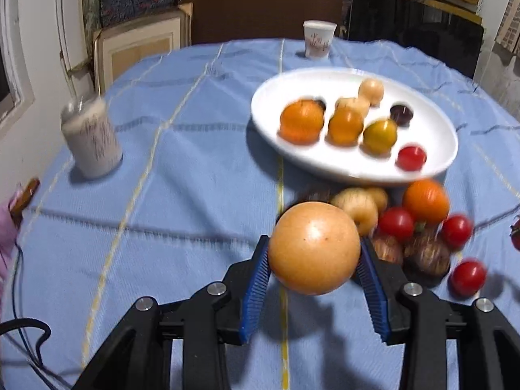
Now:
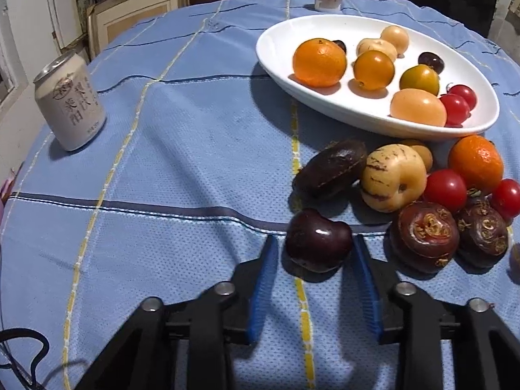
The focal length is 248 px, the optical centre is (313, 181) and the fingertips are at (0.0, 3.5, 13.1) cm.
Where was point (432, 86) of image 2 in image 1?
[389, 140]
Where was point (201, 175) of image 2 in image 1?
[208, 208]
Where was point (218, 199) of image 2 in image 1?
[221, 227]
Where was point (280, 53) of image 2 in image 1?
[271, 109]
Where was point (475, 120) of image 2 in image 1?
[431, 164]
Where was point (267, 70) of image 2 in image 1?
[258, 128]
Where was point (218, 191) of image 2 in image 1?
[221, 221]
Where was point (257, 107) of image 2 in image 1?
[251, 156]
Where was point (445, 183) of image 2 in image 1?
[395, 219]
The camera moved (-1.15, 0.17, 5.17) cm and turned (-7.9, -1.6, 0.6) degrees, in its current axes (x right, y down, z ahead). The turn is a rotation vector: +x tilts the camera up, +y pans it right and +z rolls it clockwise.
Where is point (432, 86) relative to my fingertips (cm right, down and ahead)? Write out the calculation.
In image 1: (389, 140)
Lens distortion: too large to triangulate
Depth by eye ≈ 18.2 cm
Right of the camera ≈ 10.1 cm
Down from the camera ≈ -8.1 cm
From the fingertips = (right, down, depth) - fingertips = (10.1, -8.1, 18.2) - (0.0, 3.5, 13.1) = (10.1, -11.6, 5.1) cm
Would the fingertips close on that exact spot? no
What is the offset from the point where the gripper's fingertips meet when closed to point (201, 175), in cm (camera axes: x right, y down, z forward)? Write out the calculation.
In image 1: (208, 208)
Lens distortion: too large to triangulate
Depth by eye ≈ 14.5 cm
Right of the camera ≈ -7.1 cm
Down from the camera ≈ -0.4 cm
From the fingertips = (right, down, depth) - fingertips = (-7.1, -0.4, 14.5) - (0.0, 3.5, 13.1) = (-7.1, -3.9, 1.4) cm
Would the fingertips close on that exact spot? no
